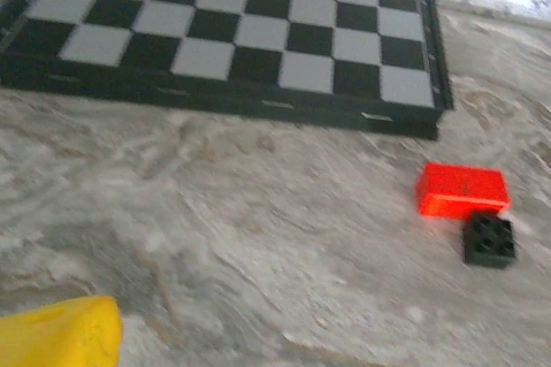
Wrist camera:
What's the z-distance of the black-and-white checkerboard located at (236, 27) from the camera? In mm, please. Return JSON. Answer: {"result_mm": 372}
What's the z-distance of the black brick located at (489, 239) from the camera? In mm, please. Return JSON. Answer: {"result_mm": 313}
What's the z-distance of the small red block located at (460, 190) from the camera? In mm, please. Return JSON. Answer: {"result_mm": 320}
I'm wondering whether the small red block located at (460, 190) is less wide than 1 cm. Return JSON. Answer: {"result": false}
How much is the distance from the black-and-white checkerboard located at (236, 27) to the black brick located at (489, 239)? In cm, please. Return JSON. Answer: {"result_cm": 25.8}
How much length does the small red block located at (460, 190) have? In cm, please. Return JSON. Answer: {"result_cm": 6.4}
